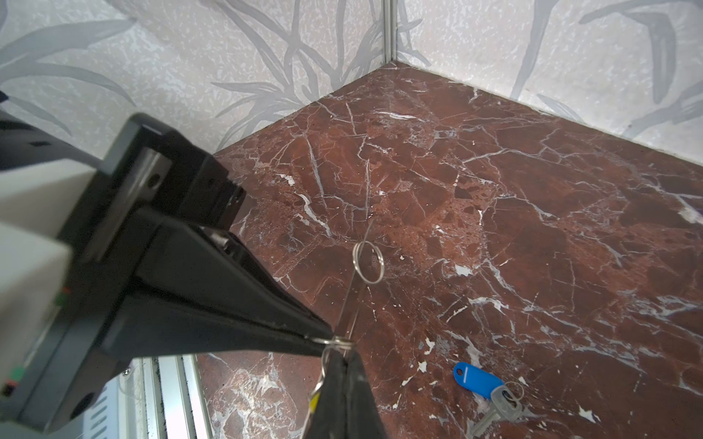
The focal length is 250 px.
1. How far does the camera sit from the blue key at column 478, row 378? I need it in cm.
Approximately 25.0 cm.
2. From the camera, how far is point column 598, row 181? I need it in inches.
Approximately 14.4 in.
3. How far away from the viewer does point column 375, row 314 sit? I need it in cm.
I'd say 30.8 cm.
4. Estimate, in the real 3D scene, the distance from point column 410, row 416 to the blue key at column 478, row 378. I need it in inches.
Around 3.0 in.
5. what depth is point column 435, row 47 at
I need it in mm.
It's about 648 mm away.
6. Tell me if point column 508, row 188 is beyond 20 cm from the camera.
yes
